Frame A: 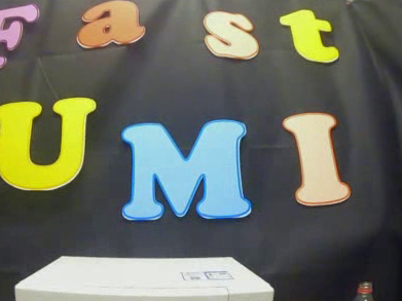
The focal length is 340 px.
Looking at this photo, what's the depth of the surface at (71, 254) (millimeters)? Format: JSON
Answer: {"value_mm": 791}
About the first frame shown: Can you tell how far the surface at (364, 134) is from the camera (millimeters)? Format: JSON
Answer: {"value_mm": 934}
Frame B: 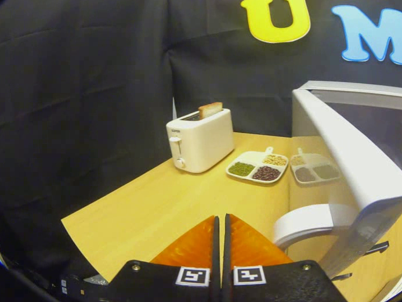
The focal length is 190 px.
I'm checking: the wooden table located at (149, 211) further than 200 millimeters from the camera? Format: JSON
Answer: {"value": true}
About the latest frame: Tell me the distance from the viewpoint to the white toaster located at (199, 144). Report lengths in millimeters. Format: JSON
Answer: {"value_mm": 482}
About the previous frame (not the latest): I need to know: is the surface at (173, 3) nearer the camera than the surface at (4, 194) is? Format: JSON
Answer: {"value": false}
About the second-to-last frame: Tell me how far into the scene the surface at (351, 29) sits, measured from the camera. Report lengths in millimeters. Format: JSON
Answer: {"value_mm": 1104}
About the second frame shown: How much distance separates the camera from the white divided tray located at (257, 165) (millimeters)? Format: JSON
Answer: {"value_mm": 499}
